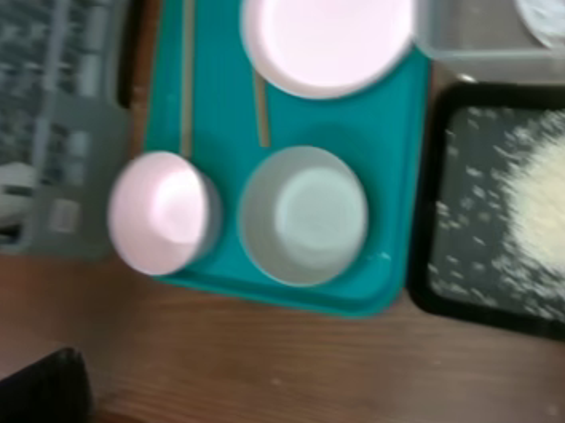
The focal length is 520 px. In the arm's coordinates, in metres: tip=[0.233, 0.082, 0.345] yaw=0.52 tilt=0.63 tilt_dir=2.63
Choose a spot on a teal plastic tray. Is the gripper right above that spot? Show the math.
Teal plastic tray: at (364, 126)
Spot straight below the gripper: (489, 274)
Gap right in the image ≈ -0.109 m
Gap up in the image ≈ 0.132 m
Image right, in the arm's axes = (cos(yaw), sin(yaw)) = (cos(0.52), sin(0.52)) = (0.868, 0.497)
Image up, in the arm's axes = (-sin(yaw), cos(yaw)) = (-0.497, 0.868)
Move = gap right × image right + gap up × image up = -0.109 × (0.868, 0.497) + 0.132 × (-0.497, 0.868) = (-0.160, 0.060) m
Goal = tip + move = (0.233, 0.082) + (-0.160, 0.060) = (0.073, 0.142) m
Distance to move = √((-0.160)² + 0.060²) = 0.171 m
Lined up (within 0.02 m)? 0.171 ≥ 0.02, so no
